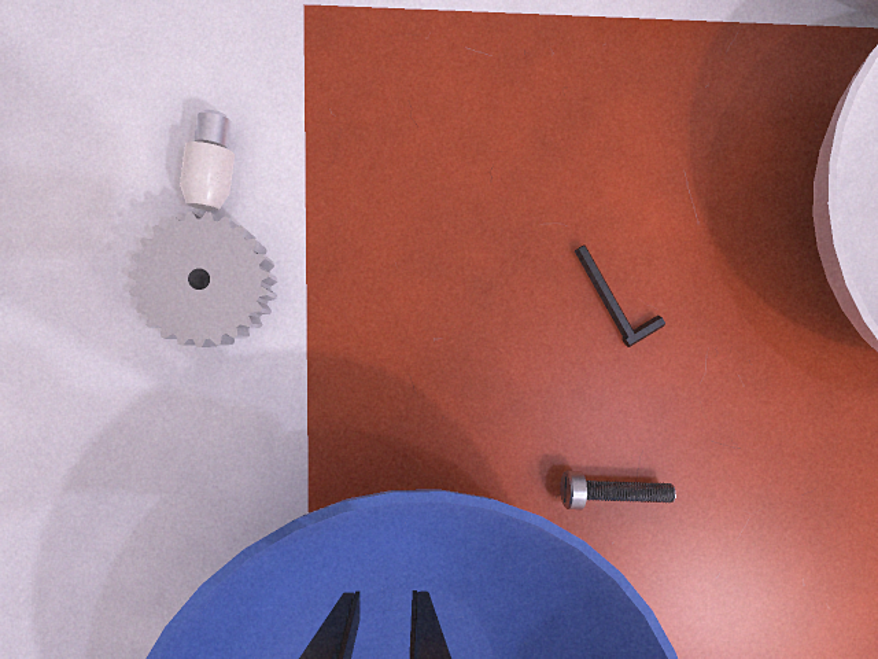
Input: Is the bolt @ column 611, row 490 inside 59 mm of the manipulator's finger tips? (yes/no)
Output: No.
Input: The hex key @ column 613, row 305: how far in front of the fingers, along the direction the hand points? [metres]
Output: 0.087 m.
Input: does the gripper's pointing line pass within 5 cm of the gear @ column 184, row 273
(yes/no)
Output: No.
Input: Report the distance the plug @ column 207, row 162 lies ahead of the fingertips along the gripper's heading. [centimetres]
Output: 6.3 cm.
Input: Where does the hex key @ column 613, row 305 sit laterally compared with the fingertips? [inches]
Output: Right by 3.5 in.
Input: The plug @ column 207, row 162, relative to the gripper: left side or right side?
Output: Left.
